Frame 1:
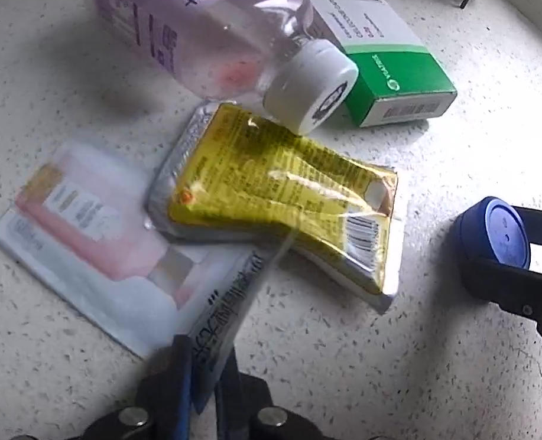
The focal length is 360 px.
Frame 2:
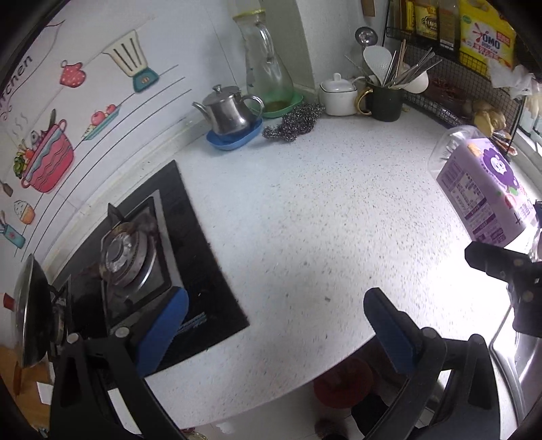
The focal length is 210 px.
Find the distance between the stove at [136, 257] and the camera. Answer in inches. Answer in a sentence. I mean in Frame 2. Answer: The stove at [136, 257] appears at a camera distance of 11.1 inches.
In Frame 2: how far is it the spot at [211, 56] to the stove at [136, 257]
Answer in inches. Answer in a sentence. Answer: The Euclidean distance from the spot at [211, 56] to the stove at [136, 257] measures 18.2 inches.
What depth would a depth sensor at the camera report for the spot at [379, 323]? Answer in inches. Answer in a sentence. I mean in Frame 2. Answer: As far as I can tell, the spot at [379, 323] is 3.4 inches from the camera.
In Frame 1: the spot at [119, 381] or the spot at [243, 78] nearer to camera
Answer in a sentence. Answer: Between the spot at [243, 78] and the spot at [119, 381], the nearer to the camera turns out to be the spot at [119, 381].
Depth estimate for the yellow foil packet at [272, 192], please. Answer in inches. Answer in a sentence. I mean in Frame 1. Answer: The range from the camera to the yellow foil packet at [272, 192] is 5.3 inches.
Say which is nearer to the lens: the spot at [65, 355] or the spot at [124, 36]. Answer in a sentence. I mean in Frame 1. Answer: Of the spot at [124, 36] and the spot at [65, 355], the one nearer the lens is the spot at [65, 355].
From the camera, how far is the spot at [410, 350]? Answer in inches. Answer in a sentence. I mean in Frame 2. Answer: The range from the camera to the spot at [410, 350] is 2.3 inches.
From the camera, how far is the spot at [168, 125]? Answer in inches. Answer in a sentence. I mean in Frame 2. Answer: Seen from the camera, the spot at [168, 125] lies at a depth of 16.6 inches.
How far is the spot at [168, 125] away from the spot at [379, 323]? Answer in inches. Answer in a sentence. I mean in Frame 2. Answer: As the crow flies, the spot at [168, 125] to the spot at [379, 323] is 21.5 inches.
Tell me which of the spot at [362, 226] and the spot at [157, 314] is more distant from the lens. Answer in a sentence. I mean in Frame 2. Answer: Between the spot at [362, 226] and the spot at [157, 314], the one lying at greater depth is the spot at [362, 226].
